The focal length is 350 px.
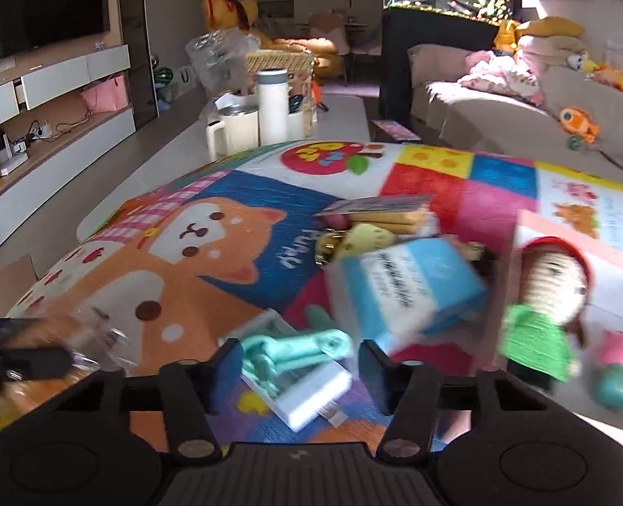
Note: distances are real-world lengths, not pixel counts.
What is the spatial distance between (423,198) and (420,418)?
0.246 m

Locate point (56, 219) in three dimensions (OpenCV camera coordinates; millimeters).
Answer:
(-1270, -181, 1396)

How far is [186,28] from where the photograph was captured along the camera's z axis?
315.8 centimetres

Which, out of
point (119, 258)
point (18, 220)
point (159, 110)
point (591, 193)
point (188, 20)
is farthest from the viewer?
point (188, 20)

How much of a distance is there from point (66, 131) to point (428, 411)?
99.99 inches

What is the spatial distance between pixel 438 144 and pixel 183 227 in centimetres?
136.9

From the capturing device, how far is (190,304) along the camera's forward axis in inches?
10.30

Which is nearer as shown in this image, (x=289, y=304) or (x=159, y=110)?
(x=289, y=304)

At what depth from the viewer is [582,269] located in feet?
0.670

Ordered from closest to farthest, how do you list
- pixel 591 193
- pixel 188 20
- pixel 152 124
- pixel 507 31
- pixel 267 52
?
pixel 591 193 < pixel 267 52 < pixel 507 31 < pixel 152 124 < pixel 188 20

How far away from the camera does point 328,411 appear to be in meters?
0.196

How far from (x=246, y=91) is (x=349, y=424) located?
903 mm

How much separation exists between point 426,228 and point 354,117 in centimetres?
91.9

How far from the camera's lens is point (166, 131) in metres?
2.332

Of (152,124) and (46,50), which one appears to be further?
(152,124)

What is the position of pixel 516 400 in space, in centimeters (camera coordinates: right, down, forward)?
(5.2, 3.6, 7.1)

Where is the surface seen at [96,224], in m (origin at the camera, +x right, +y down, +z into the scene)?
(-0.411, -0.058, 0.576)

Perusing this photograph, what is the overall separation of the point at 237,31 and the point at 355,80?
300.5cm

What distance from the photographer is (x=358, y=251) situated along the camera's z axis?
278 mm

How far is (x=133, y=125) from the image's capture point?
232.9cm

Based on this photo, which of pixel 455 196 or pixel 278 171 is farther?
pixel 278 171

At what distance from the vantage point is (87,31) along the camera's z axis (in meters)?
1.624

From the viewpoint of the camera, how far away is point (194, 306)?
261 millimetres
